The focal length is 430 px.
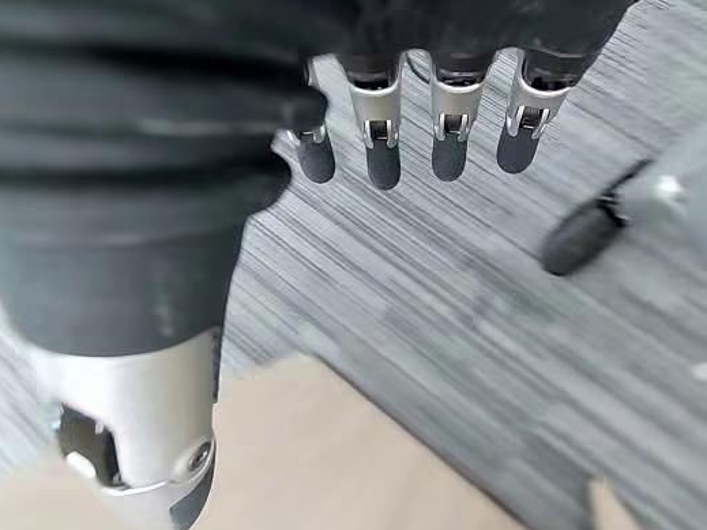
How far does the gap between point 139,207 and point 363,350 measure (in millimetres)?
697

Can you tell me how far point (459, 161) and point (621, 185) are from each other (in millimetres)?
475

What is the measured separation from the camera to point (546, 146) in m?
0.591

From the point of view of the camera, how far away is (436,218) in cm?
65.5

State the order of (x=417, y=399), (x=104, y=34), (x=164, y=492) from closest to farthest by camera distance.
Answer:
(x=104, y=34) → (x=164, y=492) → (x=417, y=399)

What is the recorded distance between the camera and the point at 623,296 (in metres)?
0.576

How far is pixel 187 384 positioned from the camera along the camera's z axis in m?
0.058

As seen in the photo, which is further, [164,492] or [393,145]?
[393,145]

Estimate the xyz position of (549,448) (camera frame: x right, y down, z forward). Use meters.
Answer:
(0.292, 0.274, 0.629)

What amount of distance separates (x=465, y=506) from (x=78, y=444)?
2.050ft

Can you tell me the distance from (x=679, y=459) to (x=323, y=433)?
485 mm

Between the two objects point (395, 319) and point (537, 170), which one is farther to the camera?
point (395, 319)

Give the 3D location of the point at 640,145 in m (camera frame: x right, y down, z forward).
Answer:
(0.375, -0.156, 0.554)

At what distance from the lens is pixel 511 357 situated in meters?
0.636

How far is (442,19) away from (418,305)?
618 mm

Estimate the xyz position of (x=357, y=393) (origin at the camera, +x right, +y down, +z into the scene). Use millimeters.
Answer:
(7, 199, 664)

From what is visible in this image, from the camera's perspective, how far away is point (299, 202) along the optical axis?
0.737m

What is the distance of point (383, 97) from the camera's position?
0.478 feet

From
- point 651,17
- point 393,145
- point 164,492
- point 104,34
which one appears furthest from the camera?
point 651,17

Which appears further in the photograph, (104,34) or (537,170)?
(537,170)

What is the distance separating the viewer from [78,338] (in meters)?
0.049

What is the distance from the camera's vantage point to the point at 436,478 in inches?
23.20

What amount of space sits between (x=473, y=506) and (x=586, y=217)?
0.421 m
